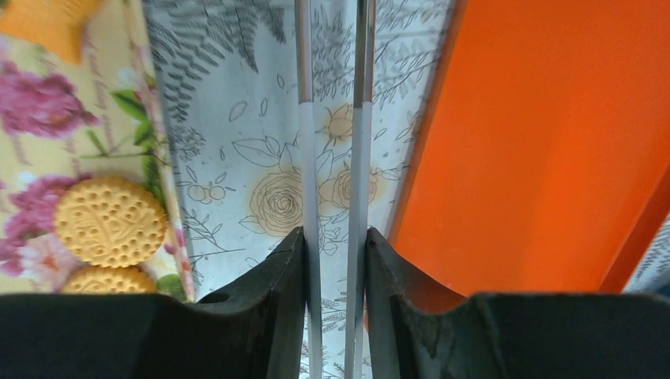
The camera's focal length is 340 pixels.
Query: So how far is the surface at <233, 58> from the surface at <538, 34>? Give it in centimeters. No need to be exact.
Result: 17 cm.
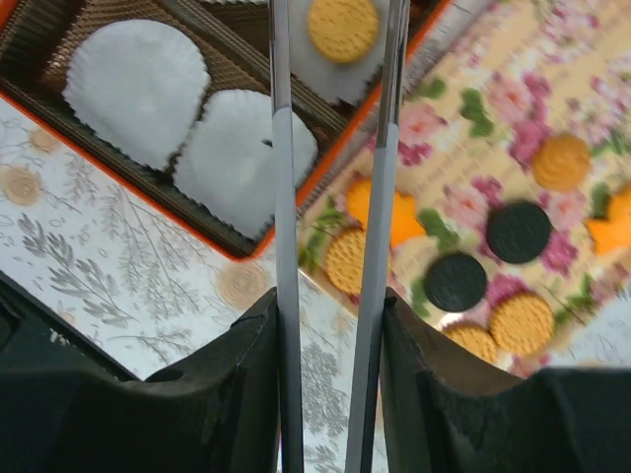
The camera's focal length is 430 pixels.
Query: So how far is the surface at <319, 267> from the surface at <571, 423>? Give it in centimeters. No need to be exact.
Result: 28 cm.
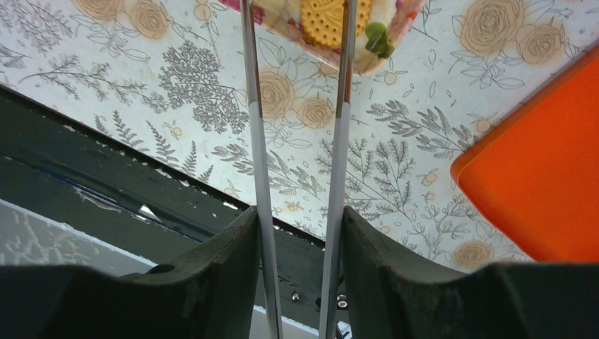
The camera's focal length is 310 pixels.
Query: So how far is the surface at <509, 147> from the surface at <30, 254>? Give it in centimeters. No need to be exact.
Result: 52 cm.
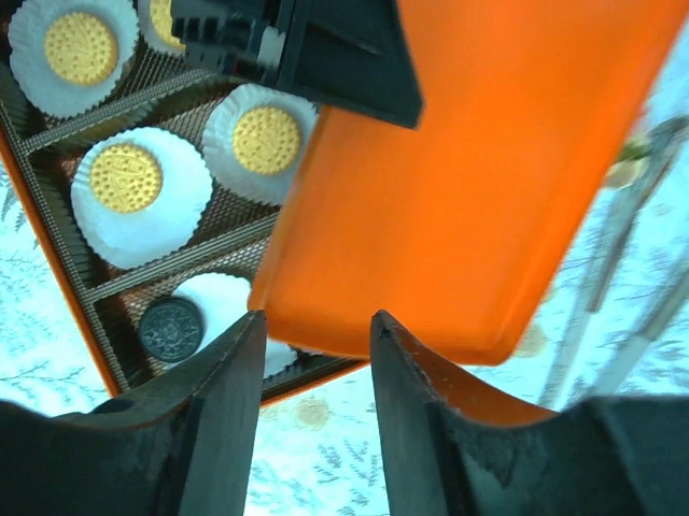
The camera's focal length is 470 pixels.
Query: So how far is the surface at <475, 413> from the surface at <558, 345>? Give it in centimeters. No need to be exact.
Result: 33 cm.
